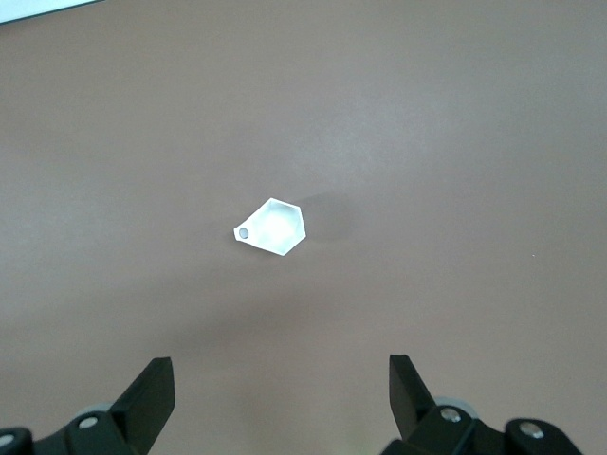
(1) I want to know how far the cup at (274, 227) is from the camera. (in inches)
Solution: The cup at (274, 227) sits about 25.5 in away.
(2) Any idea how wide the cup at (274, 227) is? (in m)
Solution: Just about 0.106 m.
